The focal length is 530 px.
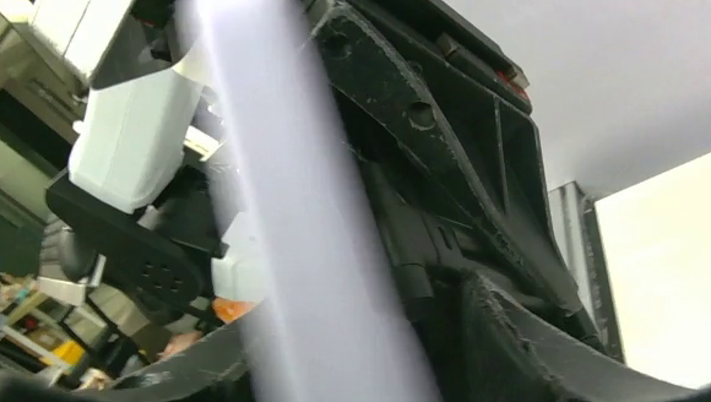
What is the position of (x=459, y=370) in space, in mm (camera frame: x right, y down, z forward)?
(28, 45, 138)

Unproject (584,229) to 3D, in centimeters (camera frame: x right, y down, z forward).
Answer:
(26.2, 3.3, 58.9)

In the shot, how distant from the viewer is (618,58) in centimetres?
55.9

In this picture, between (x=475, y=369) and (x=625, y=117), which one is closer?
(x=475, y=369)

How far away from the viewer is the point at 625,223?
55.0cm

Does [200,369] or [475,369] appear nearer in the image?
[200,369]

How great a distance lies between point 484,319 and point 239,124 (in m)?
0.065

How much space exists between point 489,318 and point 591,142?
1.952 feet

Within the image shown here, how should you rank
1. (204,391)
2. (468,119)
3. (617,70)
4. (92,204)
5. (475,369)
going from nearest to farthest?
(204,391)
(475,369)
(468,119)
(92,204)
(617,70)

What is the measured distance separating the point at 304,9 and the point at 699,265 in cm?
45.0

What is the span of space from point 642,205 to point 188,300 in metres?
0.467

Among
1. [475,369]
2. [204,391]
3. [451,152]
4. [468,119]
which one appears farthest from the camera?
[468,119]

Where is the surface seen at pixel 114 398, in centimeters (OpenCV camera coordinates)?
(-2.2, 1.8, 4.9)

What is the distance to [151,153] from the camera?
1.185 ft

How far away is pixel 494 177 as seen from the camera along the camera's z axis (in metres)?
0.184

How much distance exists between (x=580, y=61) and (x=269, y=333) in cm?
57.2

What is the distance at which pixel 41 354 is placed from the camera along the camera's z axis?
3.208m

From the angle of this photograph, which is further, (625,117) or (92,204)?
(625,117)

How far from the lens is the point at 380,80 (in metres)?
0.158

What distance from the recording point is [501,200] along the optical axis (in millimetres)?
179

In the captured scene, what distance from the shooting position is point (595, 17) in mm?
541

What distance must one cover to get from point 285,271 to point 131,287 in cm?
37.9

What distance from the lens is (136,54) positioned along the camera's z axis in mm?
151
